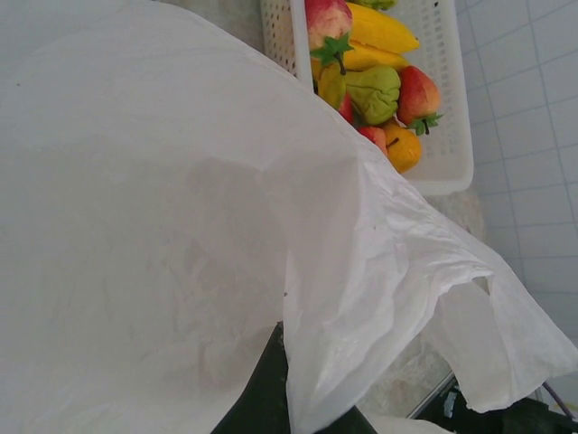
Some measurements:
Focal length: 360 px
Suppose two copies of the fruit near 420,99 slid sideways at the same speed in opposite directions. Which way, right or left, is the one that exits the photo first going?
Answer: Right.
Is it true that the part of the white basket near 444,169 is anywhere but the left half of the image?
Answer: Yes.
